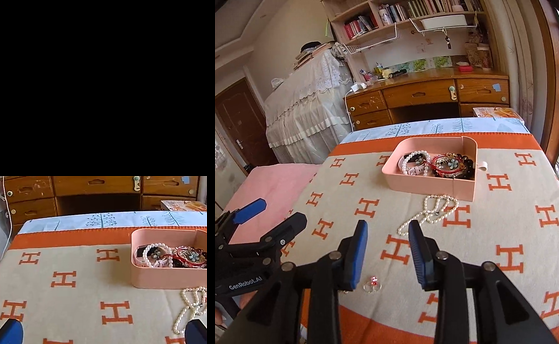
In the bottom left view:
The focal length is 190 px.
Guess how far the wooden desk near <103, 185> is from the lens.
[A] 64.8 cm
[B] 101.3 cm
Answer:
B
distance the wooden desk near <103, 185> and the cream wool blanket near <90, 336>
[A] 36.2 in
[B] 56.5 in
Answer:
A
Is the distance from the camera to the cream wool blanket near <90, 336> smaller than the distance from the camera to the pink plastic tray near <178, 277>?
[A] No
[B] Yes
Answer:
B
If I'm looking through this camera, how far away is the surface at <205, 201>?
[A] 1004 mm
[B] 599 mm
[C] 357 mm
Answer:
A
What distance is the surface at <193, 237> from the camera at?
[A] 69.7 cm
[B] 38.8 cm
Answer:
B
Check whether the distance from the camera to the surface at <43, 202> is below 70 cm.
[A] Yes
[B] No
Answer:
B
